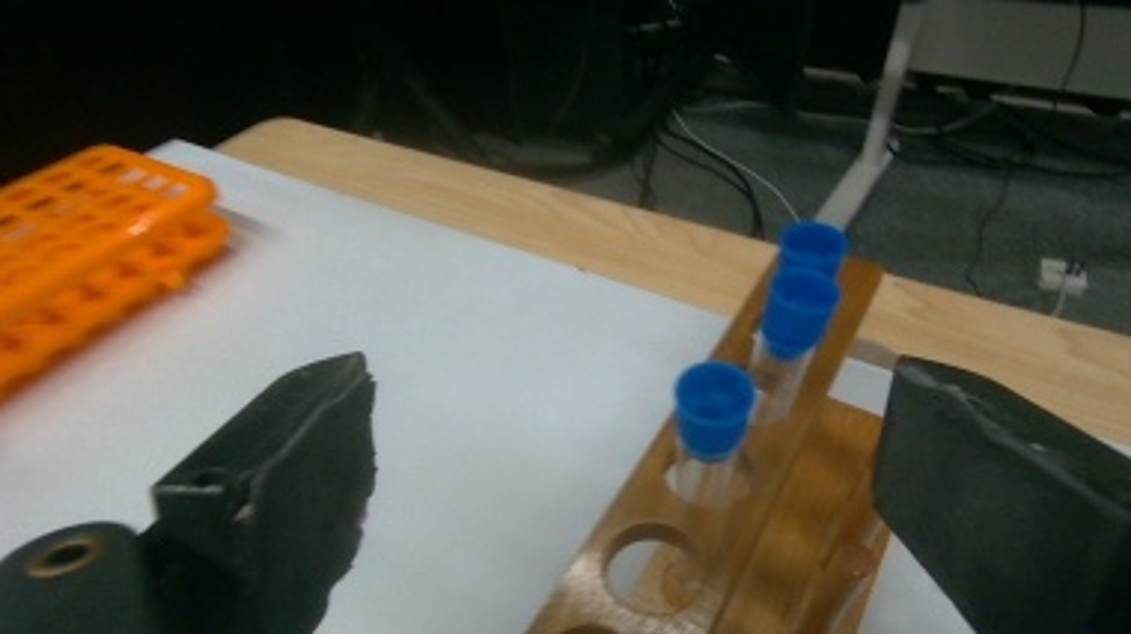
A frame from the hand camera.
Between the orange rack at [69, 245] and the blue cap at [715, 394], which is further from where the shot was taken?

the orange rack

